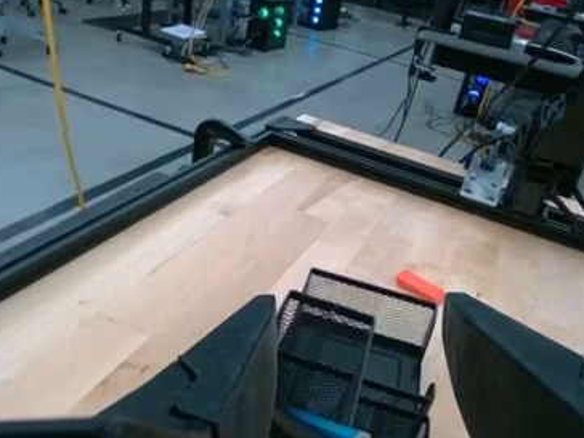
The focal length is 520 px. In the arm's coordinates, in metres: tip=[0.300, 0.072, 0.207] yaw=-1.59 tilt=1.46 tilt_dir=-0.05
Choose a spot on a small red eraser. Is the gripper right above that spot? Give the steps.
Small red eraser: pixel (411, 281)
Spot straight below the gripper: below the image
Error right in the image ≈ 0.129 m
Error up in the image ≈ 0.343 m
Image right, in the arm's axes = (cos(yaw), sin(yaw)) = (cos(-1.59), sin(-1.59)) = (-0.019, -1.000)
Image up, in the arm's axes = (-sin(yaw), cos(yaw)) = (1.000, -0.019)
Move = error right × image right + error up × image up = 0.129 × (-0.019, -1.000) + 0.343 × (1.000, -0.019) = (0.341, -0.136) m
Target = tip + move = (0.300, 0.072) + (0.341, -0.136) = (0.641, -0.064) m
Distance to move = √(0.341² + (-0.136)²) = 0.367 m
Lined up (within 0.02 m)? 0.367 ≥ 0.02, so no
